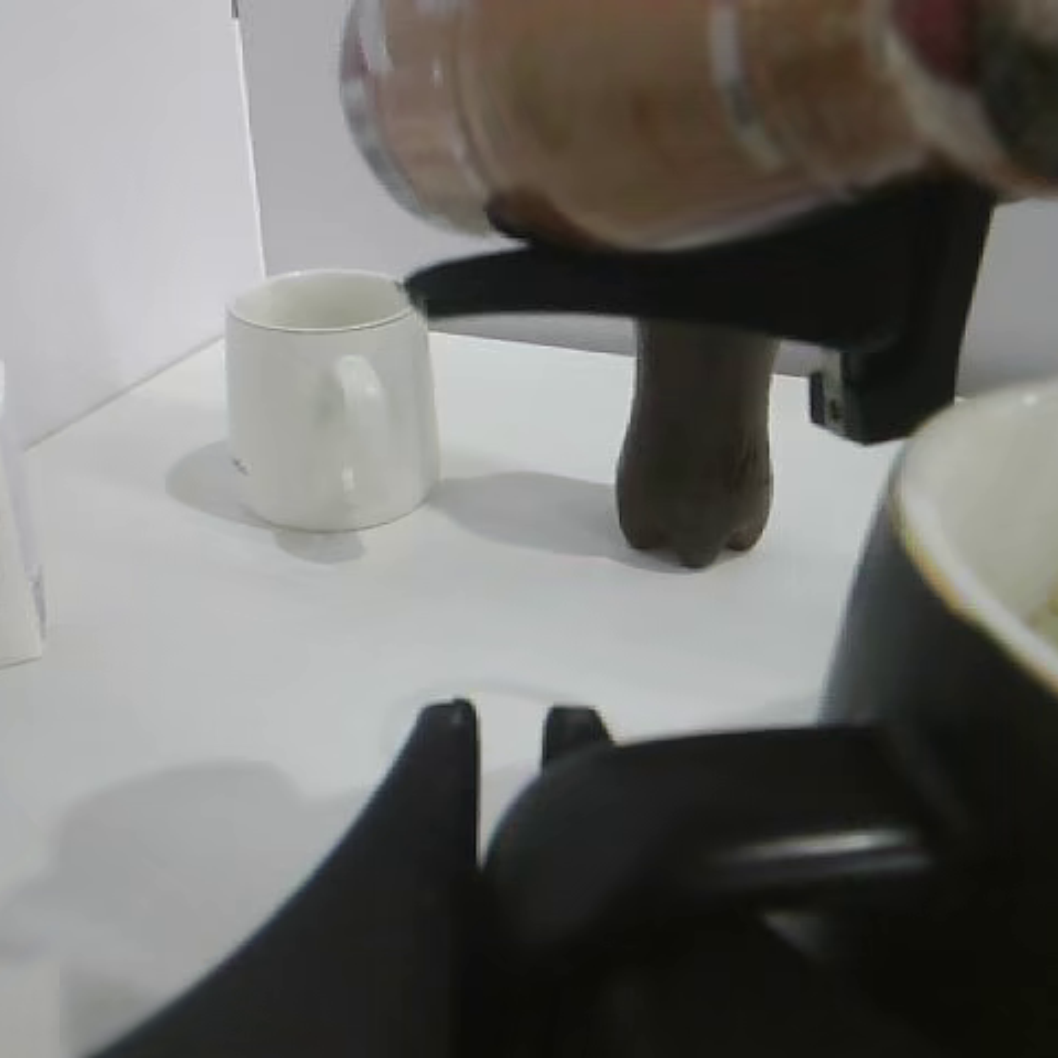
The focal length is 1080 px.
Operator: For a two-finger grasp, how wide is the white mug, in centimeters? Number only.
Robot: 8.3
Operator: Estimate the distance between the camera and the white mug. Answer in centimeters. Number only.
Robot: 42.1
